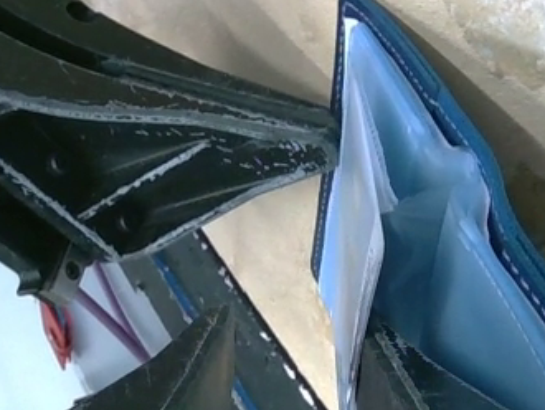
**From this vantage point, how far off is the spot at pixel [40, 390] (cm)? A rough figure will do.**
256

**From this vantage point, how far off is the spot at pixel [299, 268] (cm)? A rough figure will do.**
25

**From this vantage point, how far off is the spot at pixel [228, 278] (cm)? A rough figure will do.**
31

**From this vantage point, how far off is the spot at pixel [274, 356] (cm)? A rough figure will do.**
29

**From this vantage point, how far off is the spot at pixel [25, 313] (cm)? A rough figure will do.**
277

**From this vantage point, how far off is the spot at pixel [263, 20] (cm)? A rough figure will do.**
22

